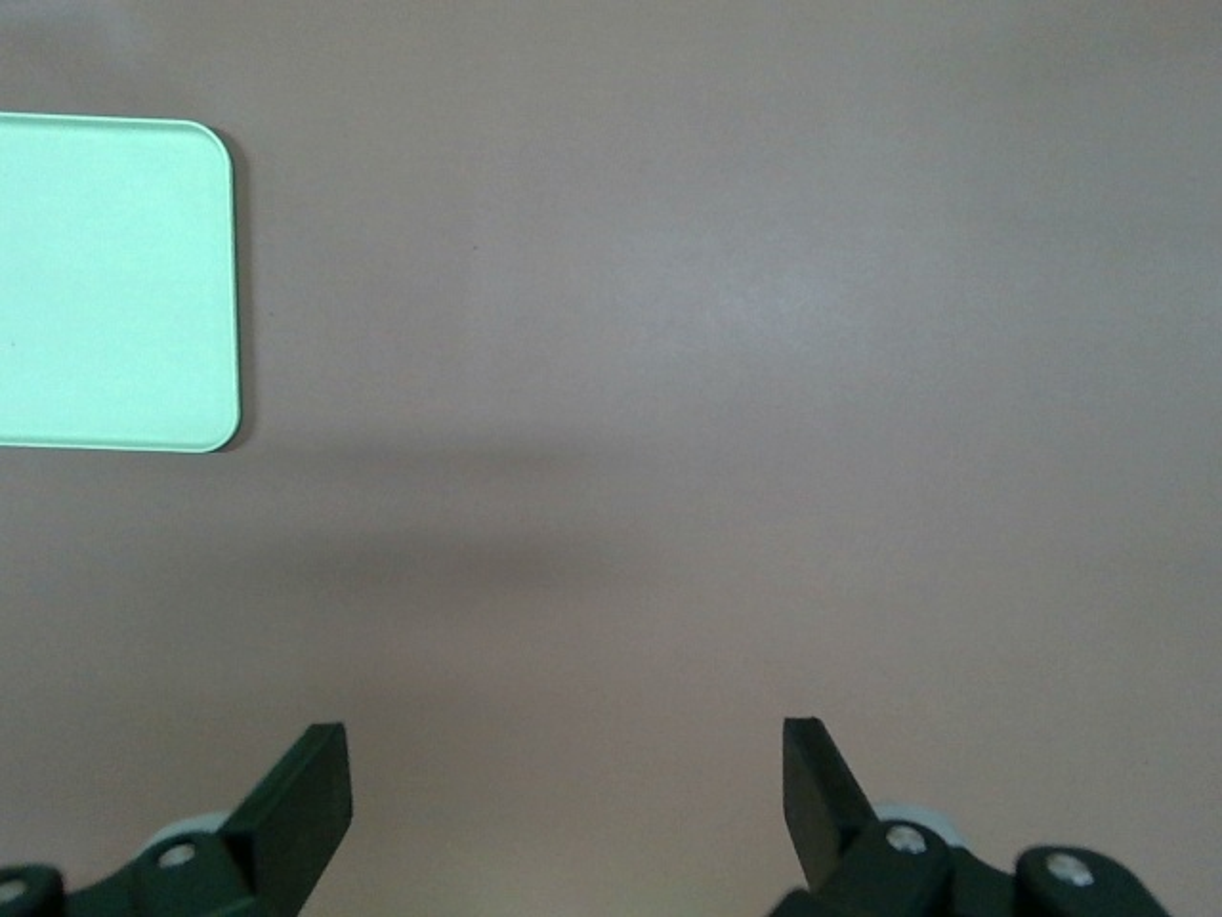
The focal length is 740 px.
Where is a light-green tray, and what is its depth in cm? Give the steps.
Position in the image: (117, 205)
Edge pixels: (120, 119), (120, 447)
Size in pixels = 447 − 119 = 328 px
Actual size ≈ 26.6 cm
Depth = focal length × actual size ÷ size in pixels = 740 × 26.6 ÷ 328 = 60.0 cm
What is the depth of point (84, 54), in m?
0.58
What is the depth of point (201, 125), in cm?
58.8
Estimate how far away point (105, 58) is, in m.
0.58
